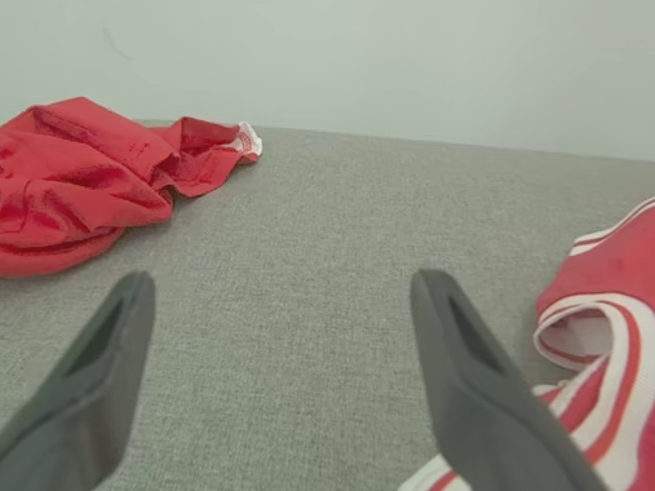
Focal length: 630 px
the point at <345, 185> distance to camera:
16.2 inches
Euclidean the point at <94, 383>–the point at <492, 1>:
24.4 inches
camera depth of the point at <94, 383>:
3.2 inches
